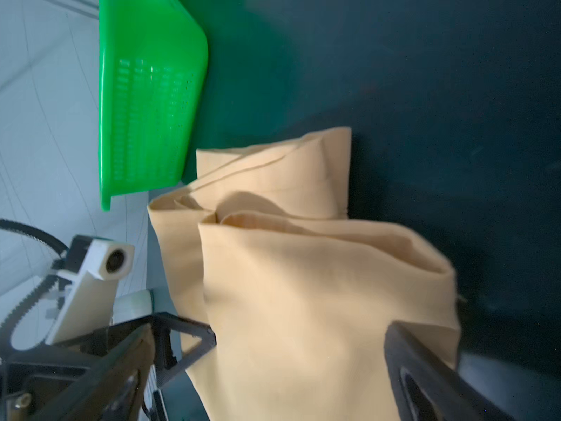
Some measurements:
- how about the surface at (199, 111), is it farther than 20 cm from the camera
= yes
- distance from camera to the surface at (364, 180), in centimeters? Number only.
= 11.5
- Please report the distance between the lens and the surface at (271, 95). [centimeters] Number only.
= 17.2
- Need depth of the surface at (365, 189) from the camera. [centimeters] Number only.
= 11.5
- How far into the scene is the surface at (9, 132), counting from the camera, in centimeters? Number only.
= 44.0
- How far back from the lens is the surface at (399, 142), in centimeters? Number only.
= 10.3
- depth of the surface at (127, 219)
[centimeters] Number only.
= 58.8
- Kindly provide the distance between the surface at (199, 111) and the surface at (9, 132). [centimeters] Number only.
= 47.1
